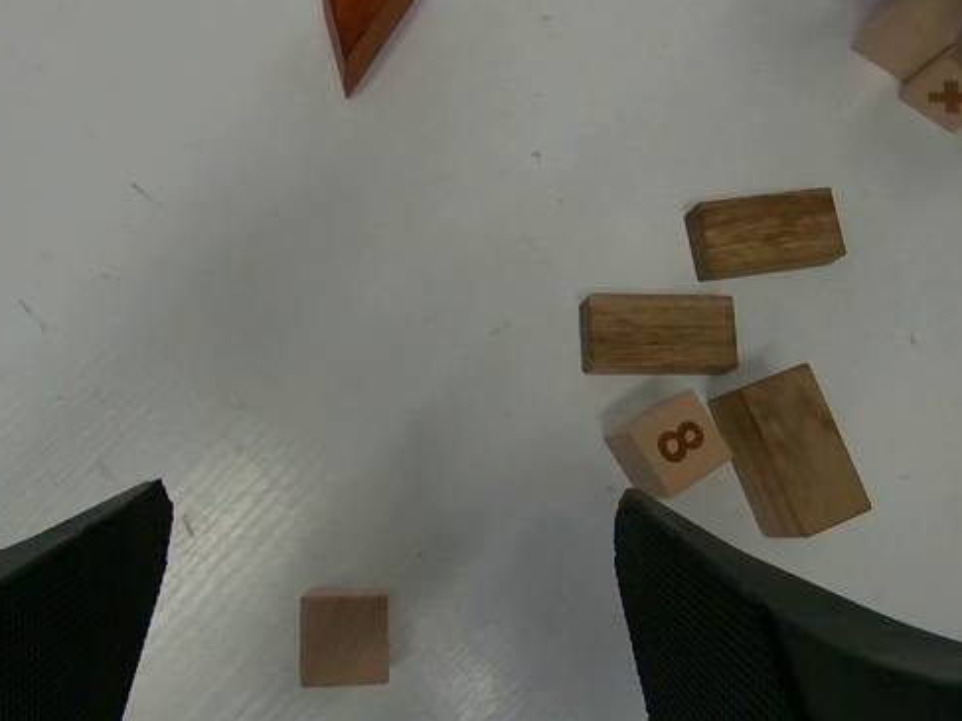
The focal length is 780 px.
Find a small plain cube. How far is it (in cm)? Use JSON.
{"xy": [344, 639], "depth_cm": 26.3}
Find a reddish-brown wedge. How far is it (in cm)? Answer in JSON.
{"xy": [370, 12], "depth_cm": 29.7}
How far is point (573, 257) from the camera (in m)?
0.32
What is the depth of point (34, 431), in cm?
29.0
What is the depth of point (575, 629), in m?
0.30
